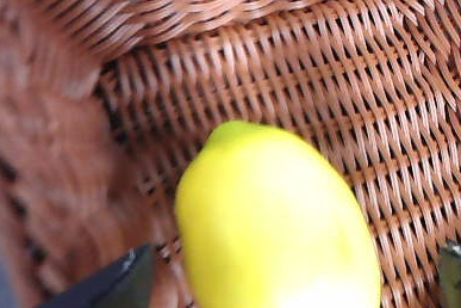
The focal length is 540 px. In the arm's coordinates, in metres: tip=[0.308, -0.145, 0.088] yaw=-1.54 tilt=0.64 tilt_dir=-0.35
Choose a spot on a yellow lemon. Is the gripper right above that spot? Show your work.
Yellow lemon: pixel (279, 251)
Spot straight below the gripper: (284, 262)
Gap right in the image ≈ -0.001 m
Gap up in the image ≈ 0.003 m
Image right, in the arm's axes = (cos(yaw), sin(yaw)) = (cos(-1.54), sin(-1.54)) = (0.031, -1.000)
Image up, in the arm's axes = (-sin(yaw), cos(yaw)) = (1.000, 0.031)
Move = gap right * image right + gap up * image up = -0.001 * (0.031, -1.000) + 0.003 * (1.000, 0.031) = (0.003, 0.001) m
Goal = tip + move = (0.308, -0.145) + (0.003, 0.001) = (0.311, -0.144) m
Distance to move = sqrt(0.003^2 + 0.001^2) = 0.003 m
Lined up (within 0.02 m)? 0.003 < 0.02, so yes
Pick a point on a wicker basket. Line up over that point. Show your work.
Wicker basket: pixel (409, 43)
Spot straight below the gripper: (284, 262)
Gap right in the image ≈ 0.068 m
Gap up in the image ≈ 0.094 m
Image right, in the arm's axes = (cos(yaw), sin(yaw)) = (cos(-1.54), sin(-1.54)) = (0.031, -1.000)
Image up, in the arm's axes = (-sin(yaw), cos(yaw)) = (1.000, 0.031)
Move = gap right * image right + gap up * image up = 0.068 * (0.031, -1.000) + 0.094 * (1.000, 0.031) = (0.096, -0.065) m
Goal = tip + move = (0.308, -0.145) + (0.096, -0.065) = (0.404, -0.210) m
Distance to move = sqrt(0.096^2 + (-0.065)^2) = 0.116 m
Lined up already (within 0.02 m)? 0.116 >= 0.02, so no
